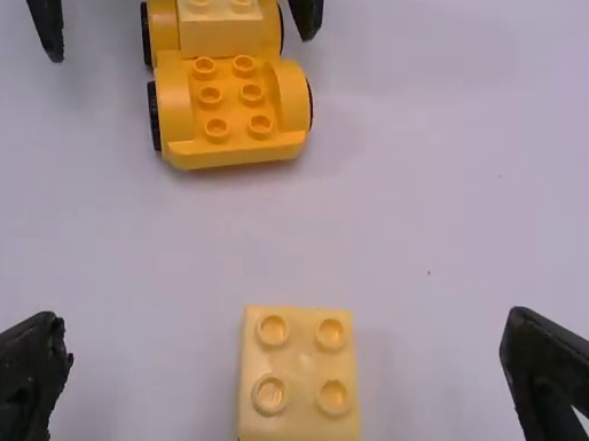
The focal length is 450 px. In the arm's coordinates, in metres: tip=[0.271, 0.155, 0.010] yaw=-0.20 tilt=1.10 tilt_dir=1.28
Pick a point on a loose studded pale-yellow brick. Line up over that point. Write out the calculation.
Loose studded pale-yellow brick: pixel (301, 378)
Where the gripper would land: (264, 373)
Error right in the image ≈ 0.010 m
Error up in the image ≈ -0.001 m
Image right, in the arm's axes = (cos(yaw), sin(yaw)) = (cos(-0.20), sin(-0.20)) = (0.980, -0.199)
Image up, in the arm's axes = (-sin(yaw), cos(yaw)) = (0.199, 0.980)
Move = error right × image right + error up × image up = 0.010 × (0.980, -0.199) + (-0.001) × (0.199, 0.980) = (0.010, -0.003) m
Target = tip + move = (0.271, 0.155) + (0.010, -0.003) = (0.281, 0.152) m
Length of the move = √(0.010² + (-0.003)²) = 0.010 m
Already lined up (within 0.02 m)? 0.010 < 0.02, so yes
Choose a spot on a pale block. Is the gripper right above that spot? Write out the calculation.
Pale block: pixel (220, 28)
Where the gripper would land: (264, 373)
Error right in the image ≈ -0.021 m
Error up in the image ≈ 0.120 m
Image right, in the arm's axes = (cos(yaw), sin(yaw)) = (cos(-0.20), sin(-0.20)) = (0.980, -0.199)
Image up, in the arm's axes = (-sin(yaw), cos(yaw)) = (0.199, 0.980)
Move = error right × image right + error up × image up = -0.021 × (0.980, -0.199) + 0.120 × (0.199, 0.980) = (0.003, 0.122) m
Target = tip + move = (0.271, 0.155) + (0.003, 0.122) = (0.274, 0.277) m
Length of the move = √(0.003² + 0.122²) = 0.122 m
Lined up (within 0.02 m)? 0.122 ≥ 0.02, so no
